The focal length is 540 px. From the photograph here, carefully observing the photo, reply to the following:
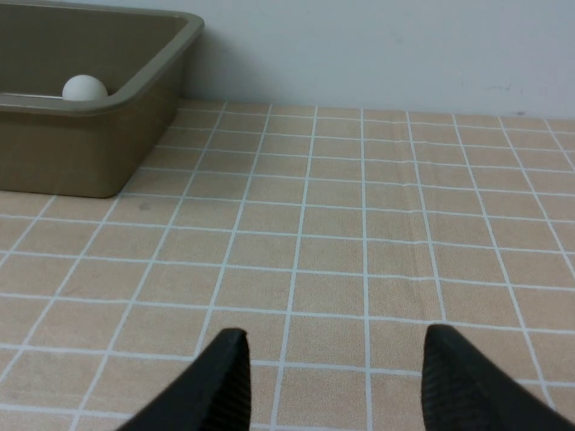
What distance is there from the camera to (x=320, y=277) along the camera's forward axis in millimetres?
361

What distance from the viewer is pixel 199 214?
41.8cm

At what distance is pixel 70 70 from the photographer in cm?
56.1

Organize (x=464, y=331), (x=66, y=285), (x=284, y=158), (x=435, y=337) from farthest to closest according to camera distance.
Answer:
(x=284, y=158) → (x=66, y=285) → (x=464, y=331) → (x=435, y=337)

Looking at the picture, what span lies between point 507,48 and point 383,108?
5.29 inches

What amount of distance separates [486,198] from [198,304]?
253mm

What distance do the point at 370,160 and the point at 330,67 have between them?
0.129 m

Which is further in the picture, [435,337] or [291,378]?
[291,378]

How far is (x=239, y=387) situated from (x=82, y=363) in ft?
0.753

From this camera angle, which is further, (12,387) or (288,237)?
(288,237)

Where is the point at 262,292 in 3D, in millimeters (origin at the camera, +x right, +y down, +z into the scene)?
(-16, 50, 349)

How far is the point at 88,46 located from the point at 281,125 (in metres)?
0.202

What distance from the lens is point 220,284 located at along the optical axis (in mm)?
355

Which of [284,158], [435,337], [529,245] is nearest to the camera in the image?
[435,337]

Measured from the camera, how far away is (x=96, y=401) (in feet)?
0.928

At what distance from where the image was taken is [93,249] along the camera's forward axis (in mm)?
382

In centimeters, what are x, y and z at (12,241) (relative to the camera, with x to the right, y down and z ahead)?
(-18.9, 1.8, 38.9)

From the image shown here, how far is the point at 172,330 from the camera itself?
32.1 centimetres

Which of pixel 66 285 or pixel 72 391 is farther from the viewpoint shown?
pixel 66 285

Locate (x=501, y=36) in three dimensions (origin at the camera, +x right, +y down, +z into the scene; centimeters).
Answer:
(21.0, -17.6, 52.6)

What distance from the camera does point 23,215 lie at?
415mm

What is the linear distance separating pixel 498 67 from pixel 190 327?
1.348ft

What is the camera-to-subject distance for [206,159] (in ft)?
1.596
